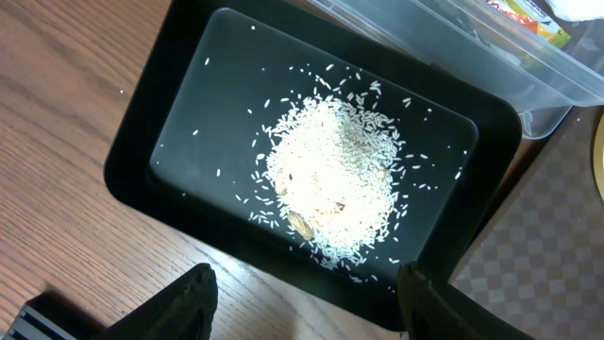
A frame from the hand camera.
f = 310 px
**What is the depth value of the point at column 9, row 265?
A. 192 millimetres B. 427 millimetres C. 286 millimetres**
C. 286 millimetres

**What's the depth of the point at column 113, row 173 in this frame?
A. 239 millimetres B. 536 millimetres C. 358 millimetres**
A. 239 millimetres

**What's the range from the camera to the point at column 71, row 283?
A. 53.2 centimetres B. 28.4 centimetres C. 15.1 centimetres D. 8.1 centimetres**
B. 28.4 centimetres

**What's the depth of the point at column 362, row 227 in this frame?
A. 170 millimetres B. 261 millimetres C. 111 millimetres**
B. 261 millimetres

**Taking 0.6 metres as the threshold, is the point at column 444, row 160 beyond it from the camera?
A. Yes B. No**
B. No

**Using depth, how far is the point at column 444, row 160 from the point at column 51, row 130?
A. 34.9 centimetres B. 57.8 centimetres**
A. 34.9 centimetres

